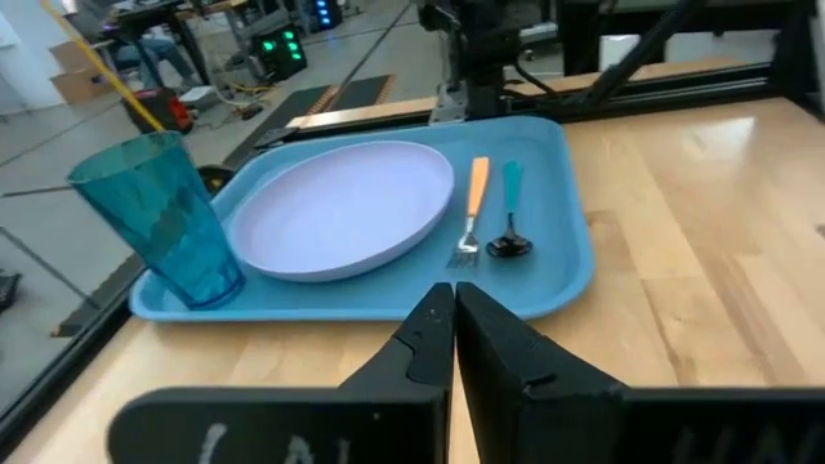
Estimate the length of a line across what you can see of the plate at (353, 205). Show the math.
Physical size: about 23.9 cm
Edges: (237, 254), (452, 170)
Apparent size = sqrt((452 - 237)^2 + (254 - 170)^2) = 231 px
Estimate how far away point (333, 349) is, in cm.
33.5
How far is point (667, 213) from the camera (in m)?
0.38
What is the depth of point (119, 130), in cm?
415.7
